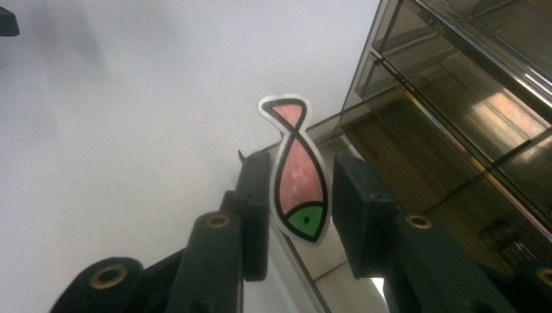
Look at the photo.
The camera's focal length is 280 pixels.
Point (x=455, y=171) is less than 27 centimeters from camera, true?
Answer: Yes
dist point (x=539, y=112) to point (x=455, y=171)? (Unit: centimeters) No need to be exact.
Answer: ~4 centimeters
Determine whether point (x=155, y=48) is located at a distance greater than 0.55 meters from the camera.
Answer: No
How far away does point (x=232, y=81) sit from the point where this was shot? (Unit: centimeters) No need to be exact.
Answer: ~23 centimeters
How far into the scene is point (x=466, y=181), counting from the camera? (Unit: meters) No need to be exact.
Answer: ~0.13 meters
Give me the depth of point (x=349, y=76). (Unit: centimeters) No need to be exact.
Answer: ~23 centimeters
